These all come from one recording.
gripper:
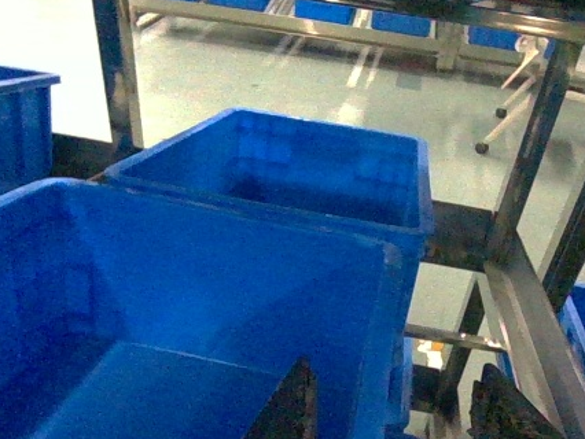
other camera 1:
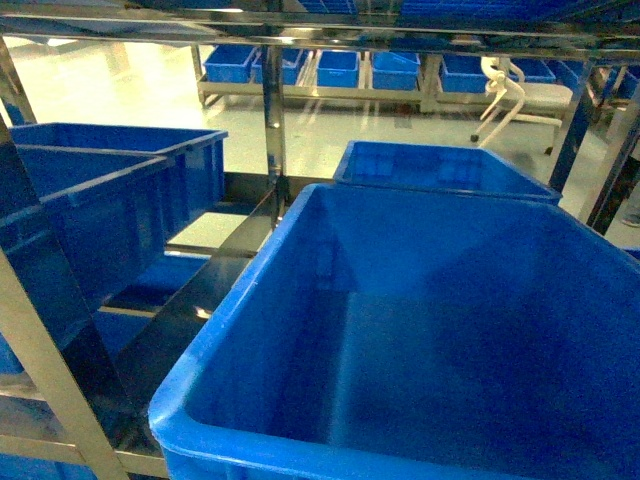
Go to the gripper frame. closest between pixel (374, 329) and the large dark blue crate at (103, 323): Pixel (374, 329)
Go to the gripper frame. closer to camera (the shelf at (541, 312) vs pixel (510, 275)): The shelf at (541, 312)
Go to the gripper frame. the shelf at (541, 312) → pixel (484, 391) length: 67.6 centimetres
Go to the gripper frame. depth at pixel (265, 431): 7.7 centimetres
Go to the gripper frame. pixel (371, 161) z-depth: 92.4 centimetres
